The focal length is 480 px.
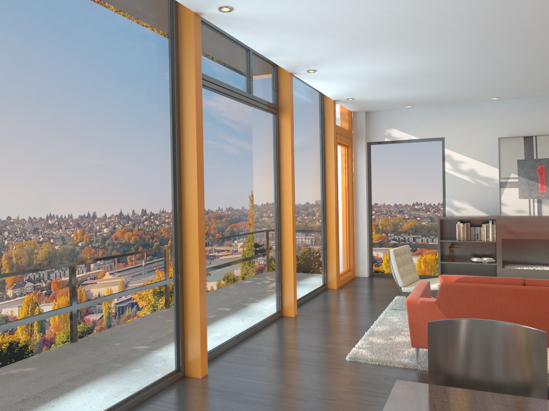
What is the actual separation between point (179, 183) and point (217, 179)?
699 mm

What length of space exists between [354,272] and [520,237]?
2.92 m

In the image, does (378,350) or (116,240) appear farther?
(378,350)

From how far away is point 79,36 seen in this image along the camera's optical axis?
10.3 feet

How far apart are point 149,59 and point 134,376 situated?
248 cm

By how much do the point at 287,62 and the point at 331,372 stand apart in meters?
3.49

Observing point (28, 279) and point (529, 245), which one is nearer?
point (28, 279)

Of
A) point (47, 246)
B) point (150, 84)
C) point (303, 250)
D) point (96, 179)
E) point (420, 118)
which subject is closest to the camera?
point (47, 246)

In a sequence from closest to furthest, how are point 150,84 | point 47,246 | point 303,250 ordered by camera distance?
point 47,246 < point 150,84 < point 303,250

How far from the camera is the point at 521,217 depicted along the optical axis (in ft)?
24.5

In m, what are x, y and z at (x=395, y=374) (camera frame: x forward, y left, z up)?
(4.09, -1.04, -1.49)

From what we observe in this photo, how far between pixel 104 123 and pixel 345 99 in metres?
5.25

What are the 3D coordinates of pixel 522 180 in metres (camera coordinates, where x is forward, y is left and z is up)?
(7.83, -4.09, 0.34)

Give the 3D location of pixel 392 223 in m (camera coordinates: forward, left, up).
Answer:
(9.02, -2.24, -0.43)

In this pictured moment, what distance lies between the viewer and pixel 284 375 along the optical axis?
412 cm

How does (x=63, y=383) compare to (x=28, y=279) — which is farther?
(x=63, y=383)

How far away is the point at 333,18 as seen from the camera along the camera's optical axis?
4281 mm

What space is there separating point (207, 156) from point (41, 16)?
201 centimetres

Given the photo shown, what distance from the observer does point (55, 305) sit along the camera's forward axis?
116 inches

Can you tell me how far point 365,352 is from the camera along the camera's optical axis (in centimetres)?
459

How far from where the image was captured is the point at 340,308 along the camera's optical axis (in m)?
6.54

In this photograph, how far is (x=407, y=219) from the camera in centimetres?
891

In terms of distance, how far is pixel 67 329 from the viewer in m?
3.02
